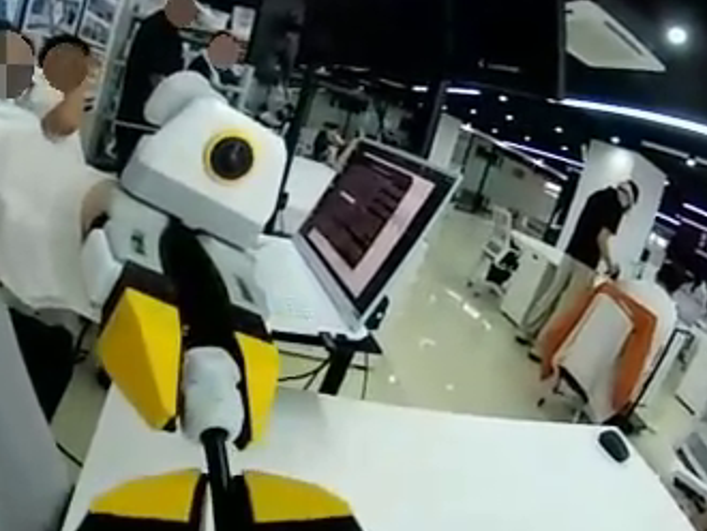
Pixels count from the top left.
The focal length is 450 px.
is the spot at pixel x=504, y=450 further away than 3.4 feet from cam
No

How much farther from the camera is the spot at pixel x=493, y=307 than the spot at pixel x=425, y=371?
5.7 feet

The spot at pixel x=221, y=272: less than 1.4 feet from camera?
Yes

Compare the depth of the spot at pixel x=221, y=1 and the spot at pixel x=596, y=157; which is closer to the camera?
The spot at pixel x=221, y=1

What is the distance between the camera and the spot at pixel x=371, y=225?
2.2 feet

